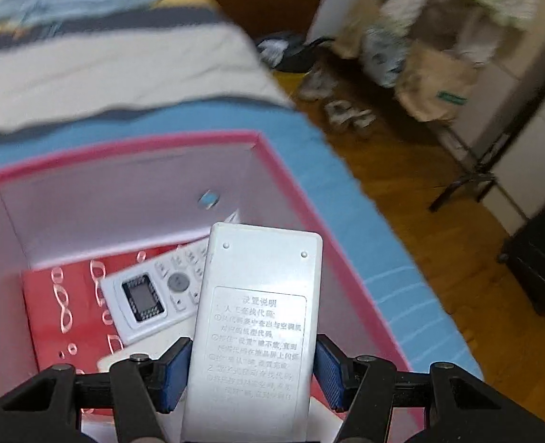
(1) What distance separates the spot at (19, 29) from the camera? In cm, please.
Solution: Roughly 52.1 cm.
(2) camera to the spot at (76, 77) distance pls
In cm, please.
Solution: Around 45.0 cm.
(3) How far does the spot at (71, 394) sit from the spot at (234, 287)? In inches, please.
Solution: Around 3.0 in.
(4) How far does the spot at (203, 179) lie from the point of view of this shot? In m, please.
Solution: Somewhere near 0.308 m.
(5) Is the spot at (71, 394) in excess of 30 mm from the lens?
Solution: yep
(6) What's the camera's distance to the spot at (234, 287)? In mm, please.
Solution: Roughly 134 mm from the viewpoint.
